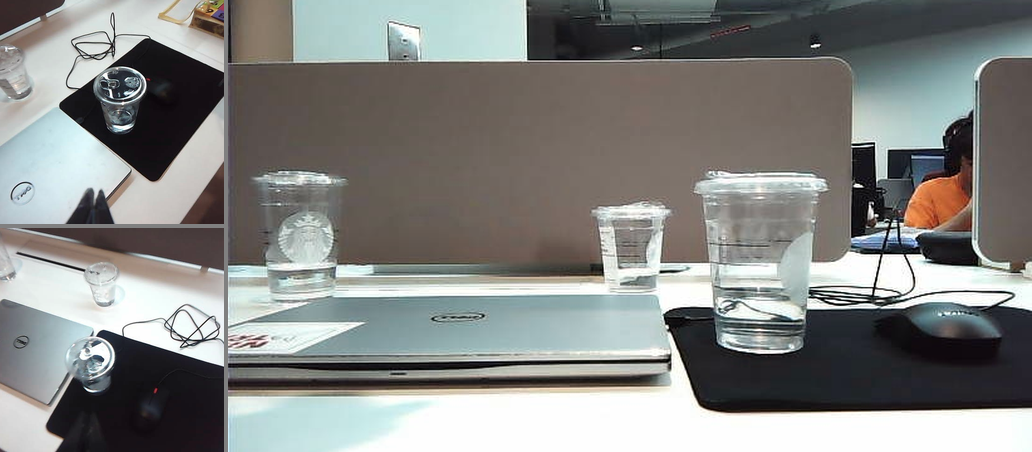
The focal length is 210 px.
Distance from the fingertips to the mouse at (151, 407): 36.6 cm.
